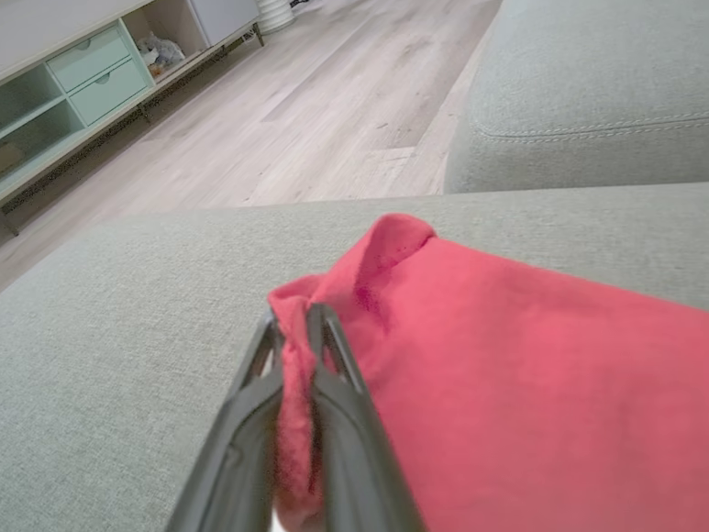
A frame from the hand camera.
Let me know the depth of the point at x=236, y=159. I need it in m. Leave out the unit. 1.500
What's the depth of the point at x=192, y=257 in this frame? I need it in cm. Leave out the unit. 34.2
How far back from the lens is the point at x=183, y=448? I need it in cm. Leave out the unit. 19.2
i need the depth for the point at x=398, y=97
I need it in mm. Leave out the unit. 1468
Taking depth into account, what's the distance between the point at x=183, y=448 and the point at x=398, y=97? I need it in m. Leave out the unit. 1.431
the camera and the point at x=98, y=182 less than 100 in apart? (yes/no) Yes.
